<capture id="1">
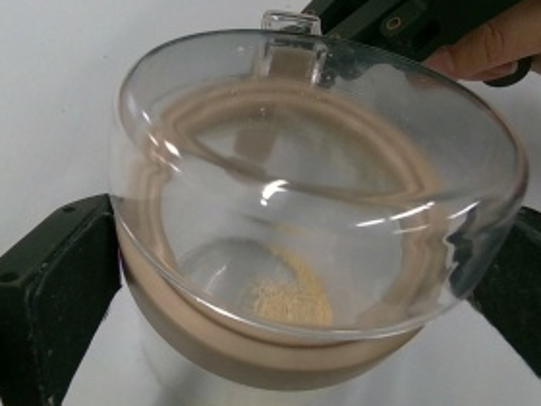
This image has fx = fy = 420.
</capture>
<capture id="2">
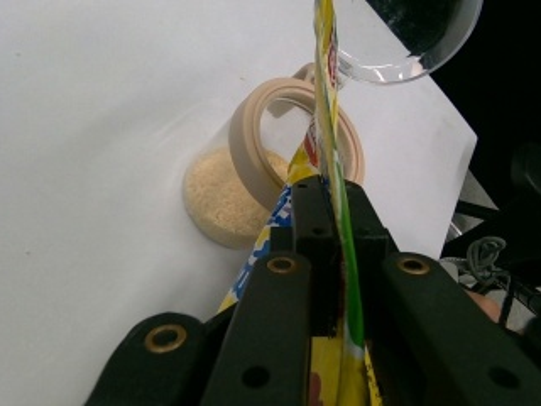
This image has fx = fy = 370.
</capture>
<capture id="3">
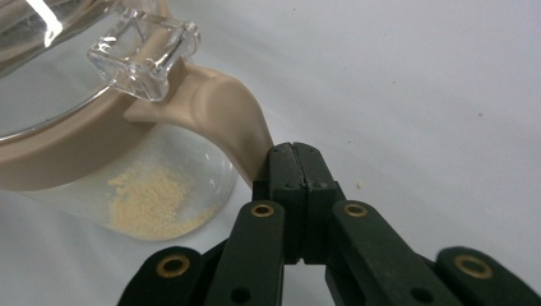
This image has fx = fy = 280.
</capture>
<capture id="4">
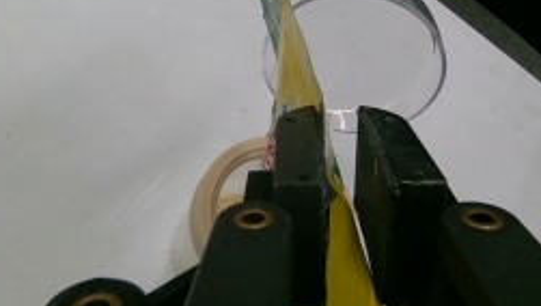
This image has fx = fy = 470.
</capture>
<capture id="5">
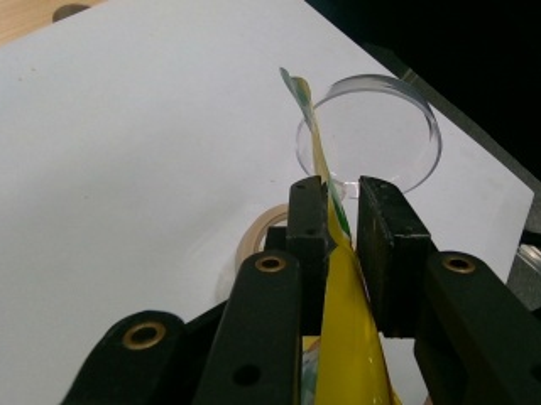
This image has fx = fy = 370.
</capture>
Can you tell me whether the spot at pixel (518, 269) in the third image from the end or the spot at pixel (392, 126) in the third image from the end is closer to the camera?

The spot at pixel (518, 269) in the third image from the end.

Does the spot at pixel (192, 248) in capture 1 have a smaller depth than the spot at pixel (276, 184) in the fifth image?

Yes.

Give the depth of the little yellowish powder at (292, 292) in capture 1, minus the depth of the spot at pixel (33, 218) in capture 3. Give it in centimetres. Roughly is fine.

-9 cm.

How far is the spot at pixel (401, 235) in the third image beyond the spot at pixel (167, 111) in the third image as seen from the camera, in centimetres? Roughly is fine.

About 5 cm.

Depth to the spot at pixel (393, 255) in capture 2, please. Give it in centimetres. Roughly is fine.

About 8 cm.

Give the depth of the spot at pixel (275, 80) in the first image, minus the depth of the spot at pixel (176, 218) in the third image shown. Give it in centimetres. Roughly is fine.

-4 cm.

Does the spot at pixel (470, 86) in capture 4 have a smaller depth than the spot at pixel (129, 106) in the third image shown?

No.

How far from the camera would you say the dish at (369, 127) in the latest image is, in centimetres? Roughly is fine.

About 20 cm.

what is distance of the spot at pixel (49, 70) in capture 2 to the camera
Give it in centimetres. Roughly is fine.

About 23 cm.

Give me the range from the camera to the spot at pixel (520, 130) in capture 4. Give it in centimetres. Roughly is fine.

About 42 cm.

